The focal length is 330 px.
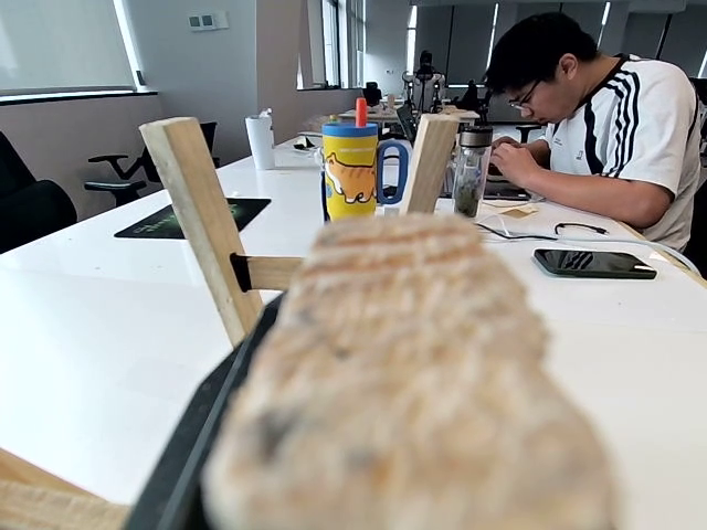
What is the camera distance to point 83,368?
33.2 cm

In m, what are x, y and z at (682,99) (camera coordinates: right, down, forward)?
(0.613, -0.345, 0.625)

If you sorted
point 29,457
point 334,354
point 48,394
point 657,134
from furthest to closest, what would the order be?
point 657,134, point 48,394, point 29,457, point 334,354

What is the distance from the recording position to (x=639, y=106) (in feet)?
2.18

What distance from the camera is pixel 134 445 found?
0.852 ft

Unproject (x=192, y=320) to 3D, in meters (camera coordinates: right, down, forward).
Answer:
(-0.197, 0.047, 0.397)

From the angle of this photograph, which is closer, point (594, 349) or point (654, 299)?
point (594, 349)

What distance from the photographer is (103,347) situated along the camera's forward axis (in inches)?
14.10

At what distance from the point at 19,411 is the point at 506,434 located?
40.0cm

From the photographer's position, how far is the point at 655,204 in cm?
63.9

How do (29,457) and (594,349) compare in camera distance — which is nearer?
(29,457)

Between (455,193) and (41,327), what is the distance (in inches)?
27.00

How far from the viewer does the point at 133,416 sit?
283 mm

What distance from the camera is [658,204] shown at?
0.64m

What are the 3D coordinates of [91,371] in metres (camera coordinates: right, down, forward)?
(-0.262, 0.088, 0.328)

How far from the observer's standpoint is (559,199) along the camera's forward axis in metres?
0.76

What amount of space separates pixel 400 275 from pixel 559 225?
67.7cm

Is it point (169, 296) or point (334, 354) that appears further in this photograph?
point (169, 296)

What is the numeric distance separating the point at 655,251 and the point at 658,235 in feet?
0.91

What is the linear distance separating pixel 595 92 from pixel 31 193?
70.17 inches

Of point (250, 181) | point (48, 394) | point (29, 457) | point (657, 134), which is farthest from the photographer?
point (250, 181)

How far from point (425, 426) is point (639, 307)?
496 mm

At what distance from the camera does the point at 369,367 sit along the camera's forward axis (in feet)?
0.22
